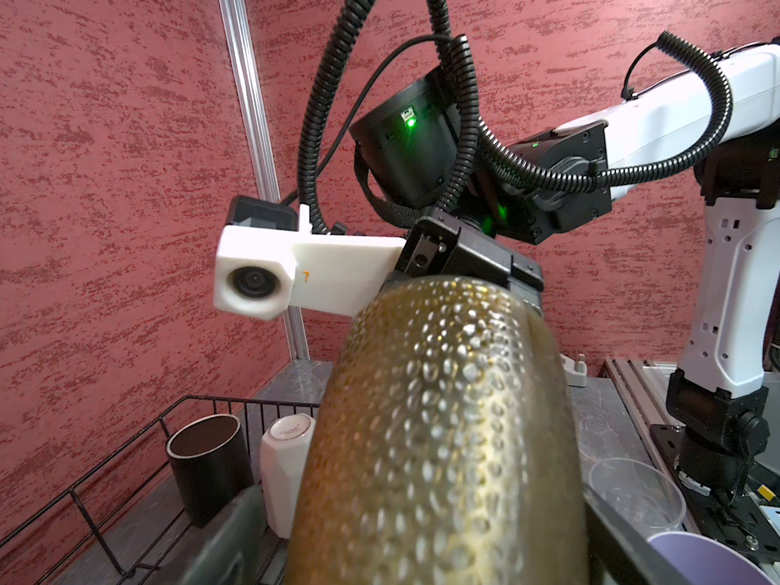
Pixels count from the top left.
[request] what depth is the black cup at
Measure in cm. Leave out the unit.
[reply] 42.1
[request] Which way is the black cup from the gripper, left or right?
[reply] left
